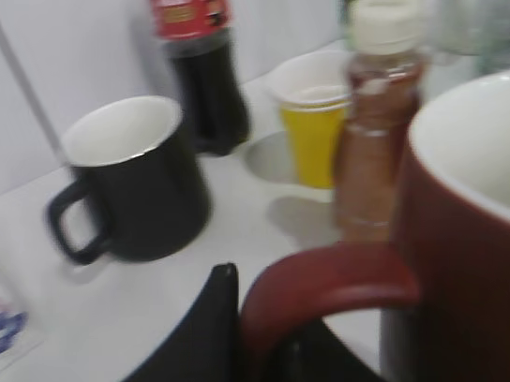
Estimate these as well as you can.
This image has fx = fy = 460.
The width across the cup at pixel column 140, row 183 works out to 4 inches.
